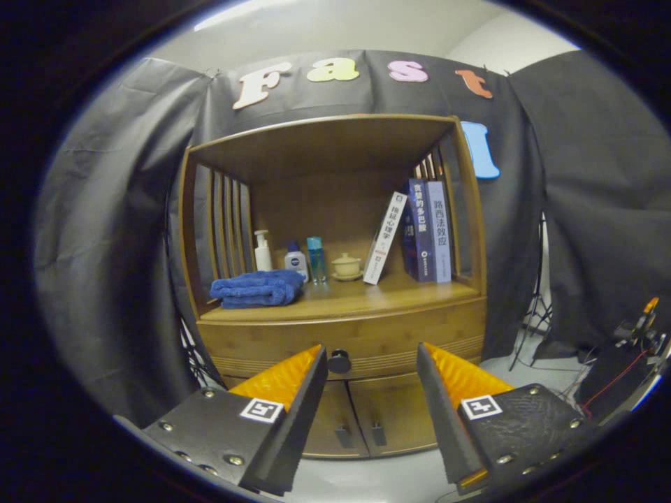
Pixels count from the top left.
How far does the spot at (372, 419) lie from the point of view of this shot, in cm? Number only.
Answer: 35.2
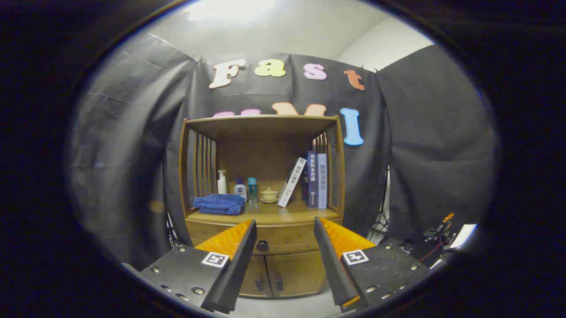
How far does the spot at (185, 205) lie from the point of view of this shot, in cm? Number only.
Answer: 39.4
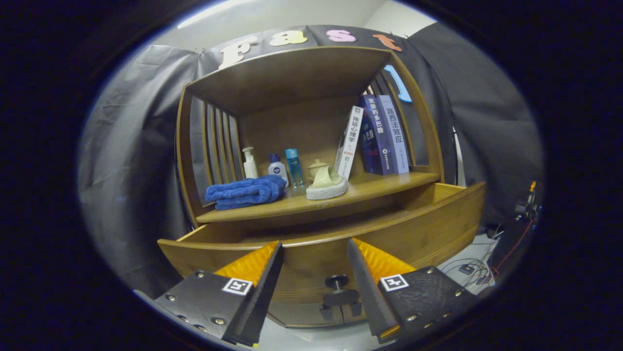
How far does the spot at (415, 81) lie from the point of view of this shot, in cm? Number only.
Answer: 61.5
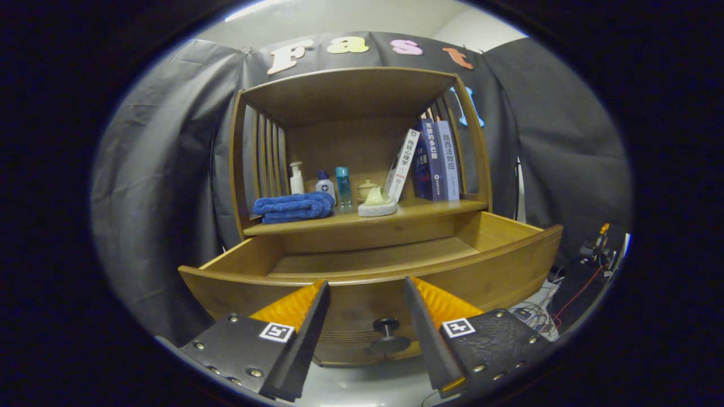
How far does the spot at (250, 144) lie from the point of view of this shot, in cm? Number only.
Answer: 65.4
